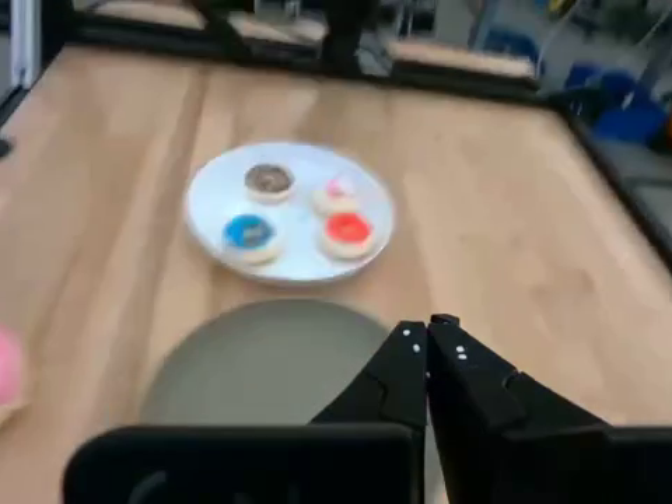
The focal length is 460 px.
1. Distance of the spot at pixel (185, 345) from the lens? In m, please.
Roughly 0.331m
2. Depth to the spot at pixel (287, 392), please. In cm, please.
Roughly 32.6cm
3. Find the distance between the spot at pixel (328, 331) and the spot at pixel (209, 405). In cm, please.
Roughly 10.0cm
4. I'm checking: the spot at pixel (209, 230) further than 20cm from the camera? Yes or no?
Yes
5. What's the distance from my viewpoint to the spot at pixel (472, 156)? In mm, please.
Roughly 576mm
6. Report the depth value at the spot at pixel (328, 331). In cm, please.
Roughly 35.7cm
